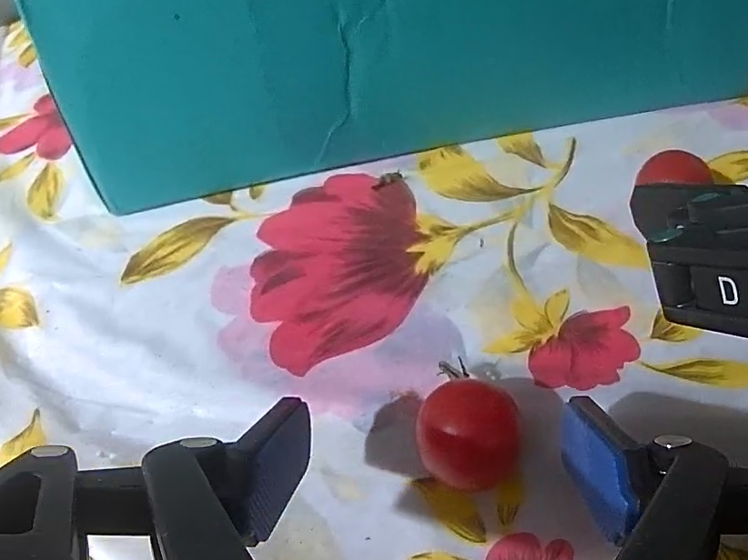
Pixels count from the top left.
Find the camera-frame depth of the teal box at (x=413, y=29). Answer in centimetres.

Close to 22.1 cm.

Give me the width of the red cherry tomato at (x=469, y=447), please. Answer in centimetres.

About 2.6 cm, judging by the image.

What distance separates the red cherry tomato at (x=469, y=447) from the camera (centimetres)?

Roughly 15.8 cm.

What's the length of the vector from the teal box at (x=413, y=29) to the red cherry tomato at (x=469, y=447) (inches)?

5.4 in or so.

